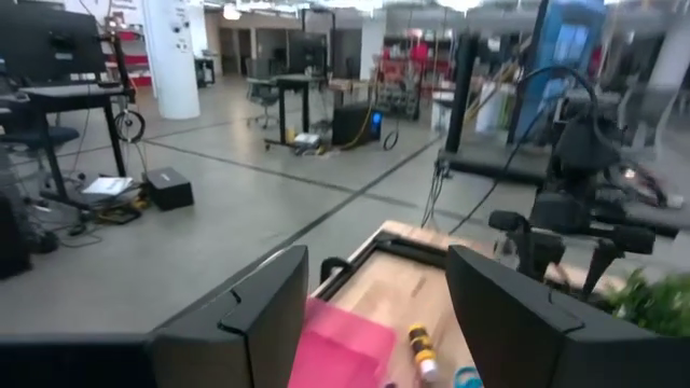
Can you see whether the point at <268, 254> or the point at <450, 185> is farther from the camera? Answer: The point at <450, 185>.
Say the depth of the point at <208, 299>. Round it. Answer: Approximately 201 cm.
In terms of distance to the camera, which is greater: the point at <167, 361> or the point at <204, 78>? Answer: The point at <204, 78>.
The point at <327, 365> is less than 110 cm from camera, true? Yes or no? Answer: Yes.
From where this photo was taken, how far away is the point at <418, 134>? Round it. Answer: Approximately 616 cm.
